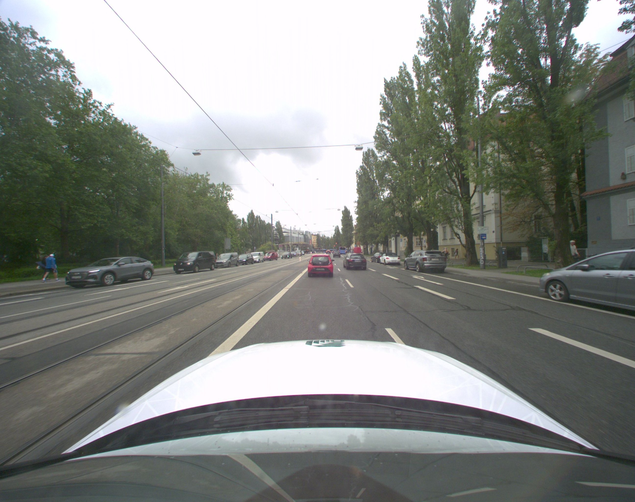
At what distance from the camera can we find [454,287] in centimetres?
1014

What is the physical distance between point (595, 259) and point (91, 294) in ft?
58.0

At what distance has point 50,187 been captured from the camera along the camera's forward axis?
18038 millimetres

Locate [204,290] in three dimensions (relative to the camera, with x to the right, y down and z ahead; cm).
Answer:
(-488, 169, 991)

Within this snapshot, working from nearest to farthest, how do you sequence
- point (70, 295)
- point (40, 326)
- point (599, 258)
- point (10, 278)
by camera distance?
point (40, 326) < point (599, 258) < point (70, 295) < point (10, 278)

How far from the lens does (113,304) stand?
7.44 metres

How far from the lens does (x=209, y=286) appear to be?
36.9ft

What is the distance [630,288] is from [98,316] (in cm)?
1290

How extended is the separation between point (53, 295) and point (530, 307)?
1754 cm

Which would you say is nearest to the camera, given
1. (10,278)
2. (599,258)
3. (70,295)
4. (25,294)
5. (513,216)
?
(599,258)

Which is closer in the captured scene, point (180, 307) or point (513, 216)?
point (180, 307)

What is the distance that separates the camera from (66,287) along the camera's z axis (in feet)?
44.1

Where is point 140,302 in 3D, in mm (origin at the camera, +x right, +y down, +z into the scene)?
(-5950, 1707, 7790)

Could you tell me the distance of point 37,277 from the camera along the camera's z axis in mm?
17095

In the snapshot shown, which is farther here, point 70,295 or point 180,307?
point 70,295

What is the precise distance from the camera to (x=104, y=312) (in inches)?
253

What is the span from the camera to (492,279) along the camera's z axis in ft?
42.0

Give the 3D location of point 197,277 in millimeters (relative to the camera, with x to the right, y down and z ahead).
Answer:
(-8430, 1877, 16072)

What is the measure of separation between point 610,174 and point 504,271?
10323 millimetres

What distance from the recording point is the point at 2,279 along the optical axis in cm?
1612

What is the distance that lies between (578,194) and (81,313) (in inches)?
1374

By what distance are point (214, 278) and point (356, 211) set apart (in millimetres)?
58852

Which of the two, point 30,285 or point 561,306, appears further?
point 30,285
